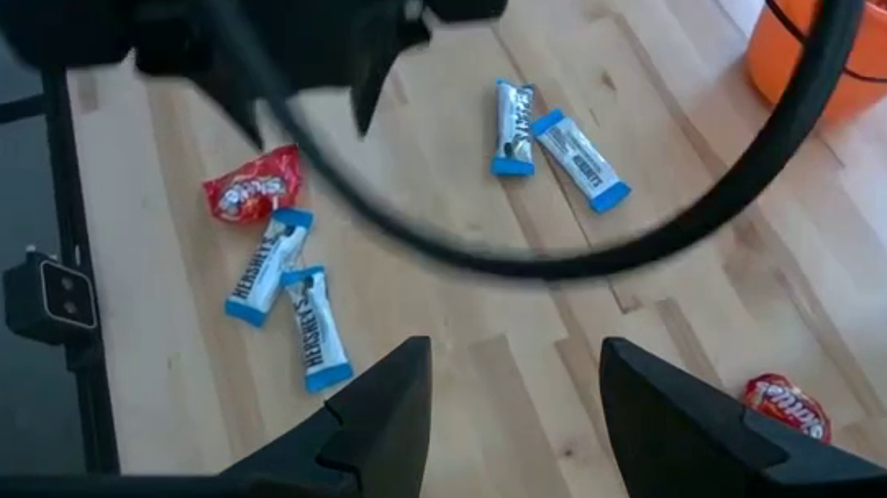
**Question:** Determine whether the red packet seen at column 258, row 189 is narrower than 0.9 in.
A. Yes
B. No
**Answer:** B.

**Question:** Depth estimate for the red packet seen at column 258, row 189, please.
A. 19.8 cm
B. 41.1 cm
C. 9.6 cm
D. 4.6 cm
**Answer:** B.

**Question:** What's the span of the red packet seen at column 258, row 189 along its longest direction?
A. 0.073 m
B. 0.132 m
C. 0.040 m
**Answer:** A.

